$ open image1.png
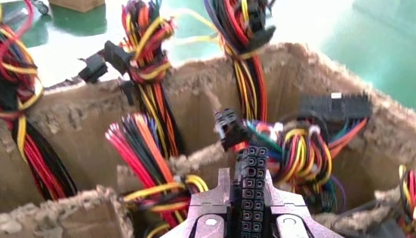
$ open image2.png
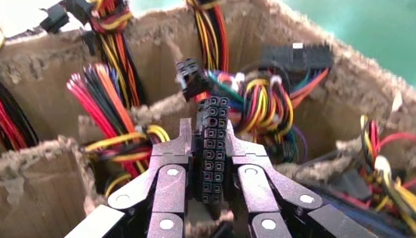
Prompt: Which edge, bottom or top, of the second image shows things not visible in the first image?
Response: bottom

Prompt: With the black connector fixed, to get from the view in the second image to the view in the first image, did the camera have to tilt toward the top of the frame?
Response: yes

